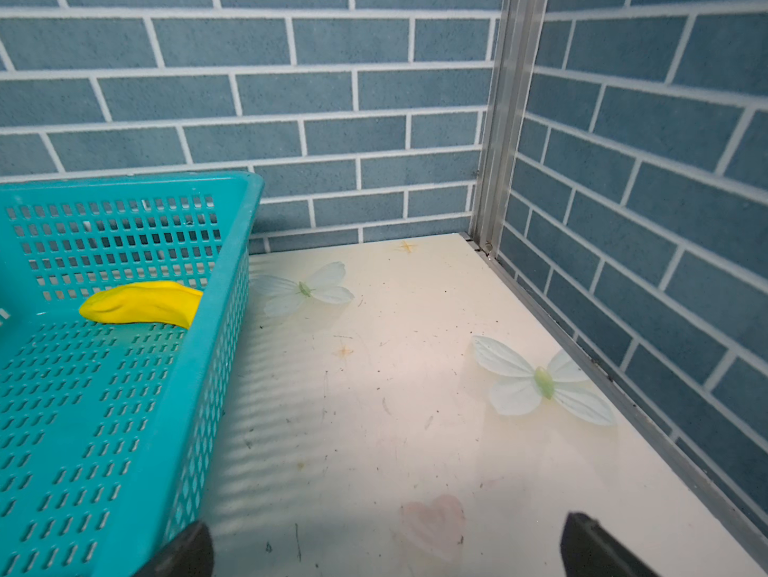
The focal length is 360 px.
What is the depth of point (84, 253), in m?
0.322
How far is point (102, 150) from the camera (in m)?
0.372
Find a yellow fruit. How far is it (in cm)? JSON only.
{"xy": [153, 301], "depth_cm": 30.4}
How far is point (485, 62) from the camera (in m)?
0.405
